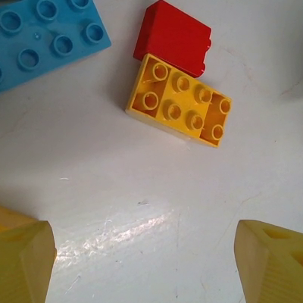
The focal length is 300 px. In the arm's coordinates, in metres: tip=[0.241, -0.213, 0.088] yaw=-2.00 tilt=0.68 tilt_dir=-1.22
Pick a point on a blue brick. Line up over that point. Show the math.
Blue brick: pixel (25, 39)
Spot straight below the gripper: (75, 193)
Error right in the image ≈ -0.027 m
Error up in the image ≈ 0.072 m
Image right, in the arm's axes = (cos(yaw), sin(yaw)) = (cos(-2.00), sin(-2.00)) = (-0.416, -0.909)
Image up, in the arm's axes = (-sin(yaw), cos(yaw)) = (0.909, -0.416)
Move = error right × image right + error up × image up = -0.027 × (-0.416, -0.909) + 0.072 × (0.909, -0.416) = (0.077, -0.005) m
New position = tip + move = (0.241, -0.213) + (0.077, -0.005) = (0.318, -0.218) m
Length of the move = √(0.077² + (-0.005)²) = 0.077 m
Already lined up (within 0.02 m)? 0.077 ≥ 0.02, so no
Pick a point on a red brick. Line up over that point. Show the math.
Red brick: pixel (172, 39)
Spot straight below the gripper: (75, 193)
Error right in the image ≈ 0.050 m
Error up in the image ≈ 0.082 m
Image right, in the arm's axes = (cos(yaw), sin(yaw)) = (cos(-2.00), sin(-2.00)) = (-0.416, -0.909)
Image up, in the arm's axes = (-sin(yaw), cos(yaw)) = (0.909, -0.416)
Move = error right × image right + error up × image up = 0.050 × (-0.416, -0.909) + 0.082 × (0.909, -0.416) = (0.054, -0.080) m
New position = tip + move = (0.241, -0.213) + (0.054, -0.080) = (0.295, -0.293) m
Length of the move = √(0.054² + (-0.080)²) = 0.097 m
Already lined up (within 0.02 m)? 0.097 ≥ 0.02, so no
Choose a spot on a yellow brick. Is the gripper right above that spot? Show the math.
Yellow brick: pixel (180, 99)
Spot straight below the gripper: (75, 193)
Error right in the image ≈ 0.053 m
Error up in the image ≈ 0.050 m
Image right, in the arm's axes = (cos(yaw), sin(yaw)) = (cos(-2.00), sin(-2.00)) = (-0.416, -0.909)
Image up, in the arm's axes = (-sin(yaw), cos(yaw)) = (0.909, -0.416)
Move = error right × image right + error up × image up = 0.053 × (-0.416, -0.909) + 0.050 × (0.909, -0.416) = (0.023, -0.069) m
New position = tip + move = (0.241, -0.213) + (0.023, -0.069) = (0.264, -0.282) m
Length of the move = √(0.023² + (-0.069)²) = 0.073 m
Lined up (within 0.02 m)? 0.073 ≥ 0.02, so no
